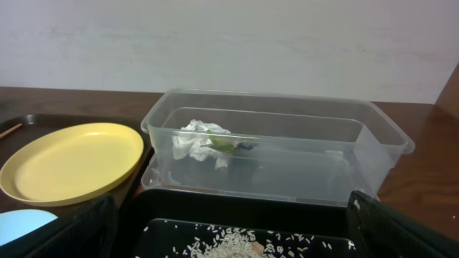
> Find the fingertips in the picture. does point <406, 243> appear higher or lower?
lower
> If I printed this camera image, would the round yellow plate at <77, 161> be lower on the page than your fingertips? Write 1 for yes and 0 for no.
0
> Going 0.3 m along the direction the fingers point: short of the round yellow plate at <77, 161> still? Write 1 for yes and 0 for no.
0
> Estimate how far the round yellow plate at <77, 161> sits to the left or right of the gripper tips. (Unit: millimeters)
237 to the left
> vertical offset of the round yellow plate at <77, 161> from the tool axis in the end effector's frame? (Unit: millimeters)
127 down
